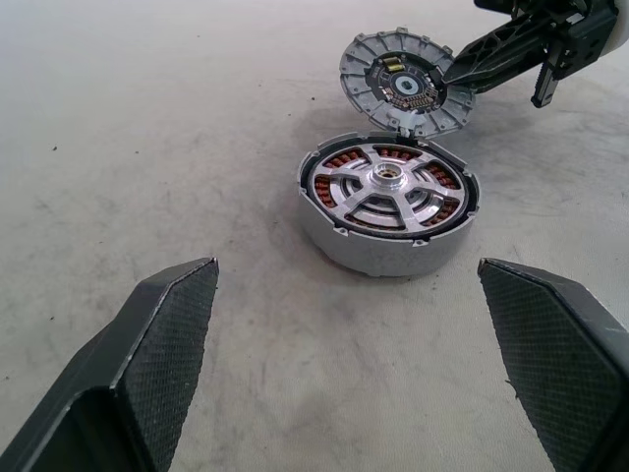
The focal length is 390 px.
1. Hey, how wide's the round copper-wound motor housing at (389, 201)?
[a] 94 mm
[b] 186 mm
[a]
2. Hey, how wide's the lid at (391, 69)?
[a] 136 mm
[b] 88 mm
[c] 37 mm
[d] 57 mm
[b]
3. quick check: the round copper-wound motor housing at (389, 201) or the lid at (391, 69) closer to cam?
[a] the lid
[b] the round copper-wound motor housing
[b]
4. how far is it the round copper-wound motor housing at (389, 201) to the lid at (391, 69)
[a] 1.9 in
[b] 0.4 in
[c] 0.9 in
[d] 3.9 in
[d]
